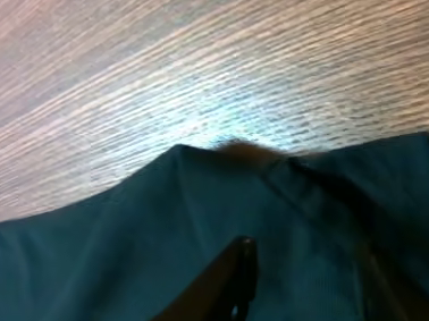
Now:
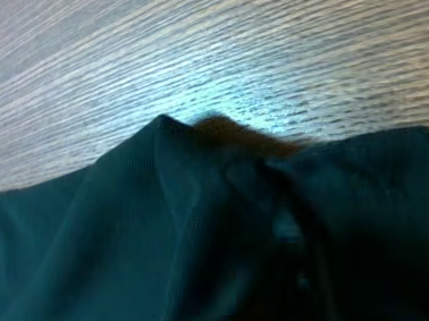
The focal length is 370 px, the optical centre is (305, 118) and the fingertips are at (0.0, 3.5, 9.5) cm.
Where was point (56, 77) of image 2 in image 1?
[74, 108]
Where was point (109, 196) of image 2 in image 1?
[130, 216]
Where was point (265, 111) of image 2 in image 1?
[270, 132]
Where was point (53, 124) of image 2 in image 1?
[74, 152]
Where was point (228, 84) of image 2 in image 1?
[236, 109]
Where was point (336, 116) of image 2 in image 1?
[334, 134]
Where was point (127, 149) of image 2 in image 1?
[149, 173]
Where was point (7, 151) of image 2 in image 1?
[28, 179]
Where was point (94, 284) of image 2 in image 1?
[118, 298]
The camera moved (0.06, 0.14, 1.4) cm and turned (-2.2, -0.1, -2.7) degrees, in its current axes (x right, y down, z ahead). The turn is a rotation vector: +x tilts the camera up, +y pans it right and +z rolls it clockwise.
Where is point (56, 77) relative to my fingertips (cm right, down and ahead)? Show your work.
Same point in image 1: (74, 108)
Lens distortion: small
Corrected for the turn = (74, 108) rotated by (2.2, 0.1, 2.7) degrees = (75, 83)
Disparity in x = 75 - 56 = 19 px
Pixels from centre = 75 - 305 = -230 px
Depth = (focal length × move right - pixels from centre × move ahead) / disparity = (370 × 0.06 - (-230) × 1.4) / 19 = (22.2 - (-322)) / 19 = 344.2 / 19 = 18.1 cm
Right of the camera = (x - centre x) × depth / focal length = (56 - 305) × 18.1 / 370 = -12.2 cm
Down from the camera = (y - centre y) × depth / focal length = (77 - 118) × 18.1 / 370 = -2.0 cm
From the fingertips = (right, down, depth) - fingertips = (-12.2, -2.0, 18.1) - (0.0, 3.5, 9.5) = (-12.2, -5.5, 8.6) cm
Between the fingers? no
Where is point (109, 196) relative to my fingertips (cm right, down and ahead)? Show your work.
Same point in image 1: (130, 216)
Lens distortion: small
Corrected for the turn = (130, 216) rotated by (2.2, 0.1, 2.7) degrees = (128, 193)
Disparity in x = 128 - 109 = 19 px
Pixels from centre = 128 - 305 = -177 px
Depth = (focal length × move right - pixels from centre × move ahead) / disparity = (370 × 0.06 - (-177) × 1.4) / 19 = (22.2 - (-247.8)) / 19 = 270 / 19 = 14.2 cm
Right of the camera = (x - centre x) × depth / focal length = (109 - 305) × 14.2 / 370 = -7.5 cm
Down from the camera = (y - centre y) × depth / focal length = (196 - 118) × 14.2 / 370 = 3.0 cm
From the fingertips = (right, down, depth) - fingertips = (-7.5, 3.0, 14.2) - (0.0, 3.5, 9.5) = (-7.5, -0.5, 4.7) cm
Between the fingers? no
